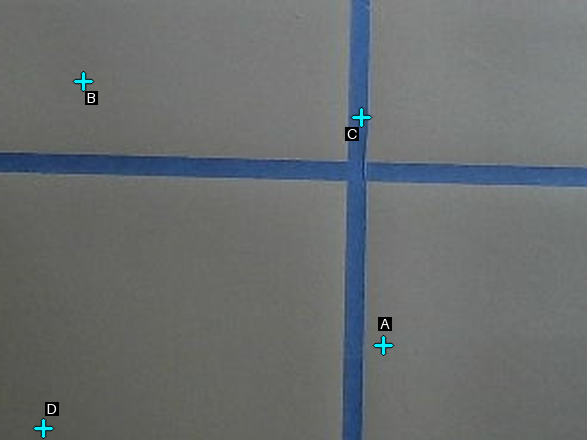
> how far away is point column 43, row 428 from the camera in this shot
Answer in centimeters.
41.3
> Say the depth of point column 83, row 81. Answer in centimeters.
43.4
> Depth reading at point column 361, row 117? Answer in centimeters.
42.4
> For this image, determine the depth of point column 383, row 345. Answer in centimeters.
40.9
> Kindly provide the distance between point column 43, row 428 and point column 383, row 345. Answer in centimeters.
16.9
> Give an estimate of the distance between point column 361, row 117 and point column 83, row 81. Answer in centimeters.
13.9
